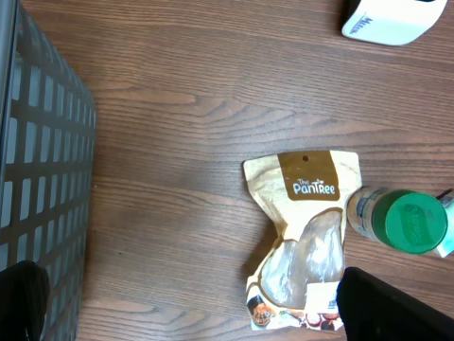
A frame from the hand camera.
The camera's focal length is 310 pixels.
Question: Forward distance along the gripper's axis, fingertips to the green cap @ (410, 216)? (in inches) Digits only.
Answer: 7.8

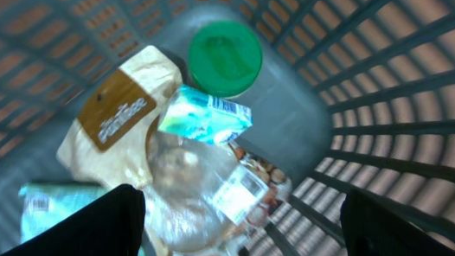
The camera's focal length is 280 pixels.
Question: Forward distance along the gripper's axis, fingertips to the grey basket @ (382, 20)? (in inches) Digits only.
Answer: 5.2

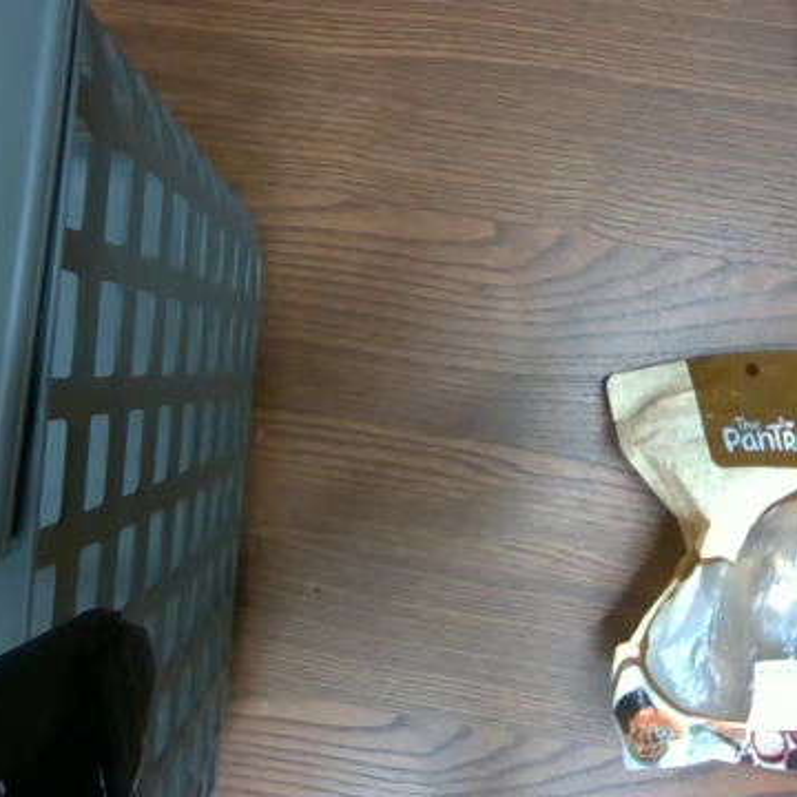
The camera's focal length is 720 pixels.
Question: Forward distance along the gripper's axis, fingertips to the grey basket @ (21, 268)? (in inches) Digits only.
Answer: 2.4

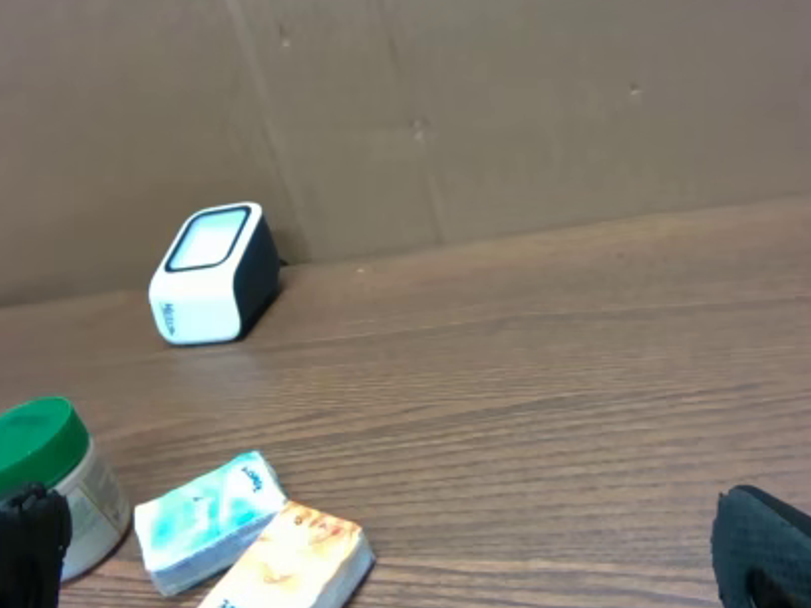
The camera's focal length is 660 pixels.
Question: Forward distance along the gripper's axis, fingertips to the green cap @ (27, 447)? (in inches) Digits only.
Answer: 7.9

